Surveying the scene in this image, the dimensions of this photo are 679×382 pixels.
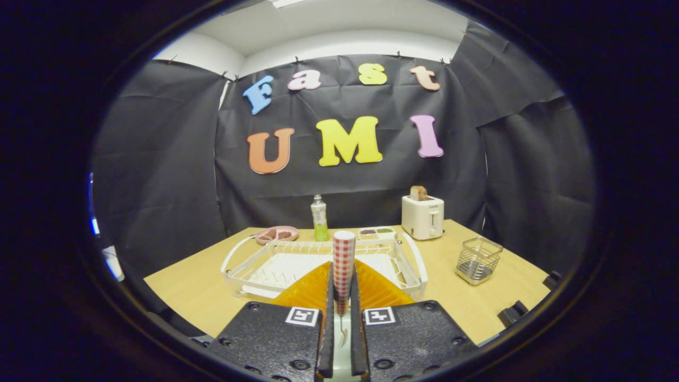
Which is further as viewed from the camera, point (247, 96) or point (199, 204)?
point (247, 96)

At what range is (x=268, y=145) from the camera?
3.054ft

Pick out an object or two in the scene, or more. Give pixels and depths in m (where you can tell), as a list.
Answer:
- wire basket (478,259)
- green bottle (319,218): 0.681 m
- white toaster (423,216): 0.577 m
- small food tray (376,232): 0.704 m
- spoon (344,254): 0.099 m
- pink dish (277,234): 0.752 m

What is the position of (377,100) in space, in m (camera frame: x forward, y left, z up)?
(0.894, -0.208, 0.675)

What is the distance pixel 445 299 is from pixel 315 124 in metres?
1.064

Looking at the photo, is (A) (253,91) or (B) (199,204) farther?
(A) (253,91)

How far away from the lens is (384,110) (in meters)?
0.898

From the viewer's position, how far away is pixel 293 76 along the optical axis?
88.5 cm

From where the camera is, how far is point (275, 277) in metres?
0.381

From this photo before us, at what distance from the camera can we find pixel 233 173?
36.50 inches

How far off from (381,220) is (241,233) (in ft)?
2.671

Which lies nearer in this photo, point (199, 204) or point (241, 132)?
point (199, 204)

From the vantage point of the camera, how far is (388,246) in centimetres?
53.6

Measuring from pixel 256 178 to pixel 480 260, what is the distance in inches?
44.05

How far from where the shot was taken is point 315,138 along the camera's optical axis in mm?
924

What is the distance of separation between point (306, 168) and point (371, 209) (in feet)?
1.455

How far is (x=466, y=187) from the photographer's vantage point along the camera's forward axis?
0.874 metres

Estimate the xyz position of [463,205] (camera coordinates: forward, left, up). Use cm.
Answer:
(88.8, -75.1, -7.6)
